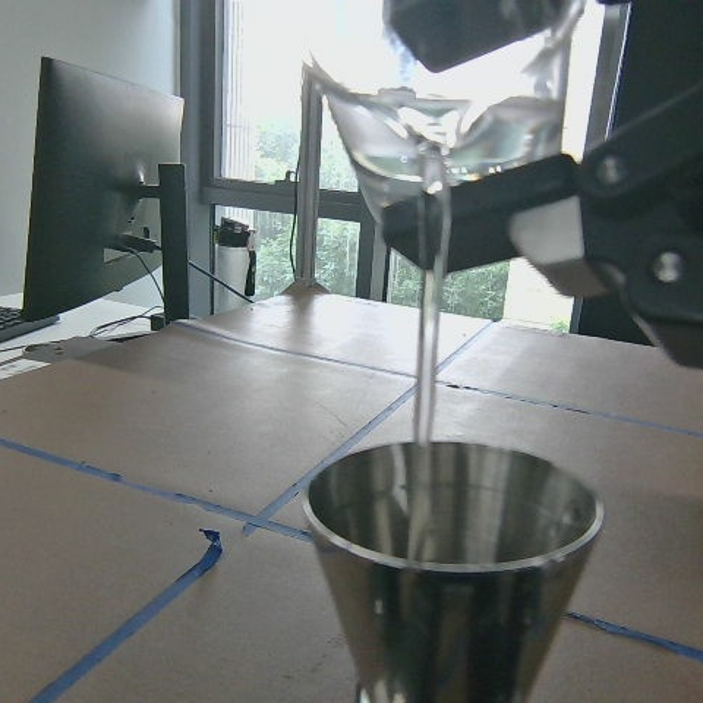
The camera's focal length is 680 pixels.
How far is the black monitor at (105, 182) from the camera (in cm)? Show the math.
True span ~ 31.4 cm
Edges: (104, 294), (107, 76)
Span in the image = sqrt((107 - 104)**2 + (294 - 76)**2) = 218 px
Depth = focal length * true span / span in the image = 680 * 31.4 / 218 = 97.9 cm
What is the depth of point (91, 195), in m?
0.932
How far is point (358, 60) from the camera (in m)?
0.118
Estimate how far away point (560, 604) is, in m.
0.227
